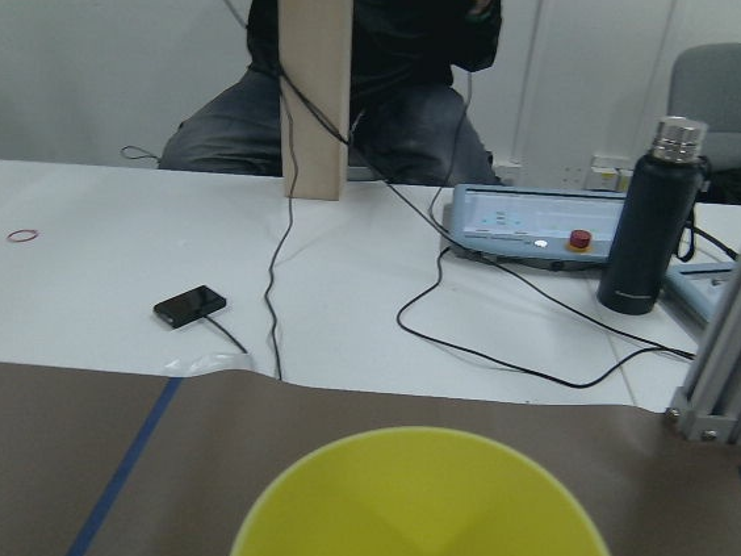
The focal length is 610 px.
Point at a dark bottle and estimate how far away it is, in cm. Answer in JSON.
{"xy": [666, 180], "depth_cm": 65.6}
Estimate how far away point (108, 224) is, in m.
0.931
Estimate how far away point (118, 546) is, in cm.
34.6
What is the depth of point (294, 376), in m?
0.646
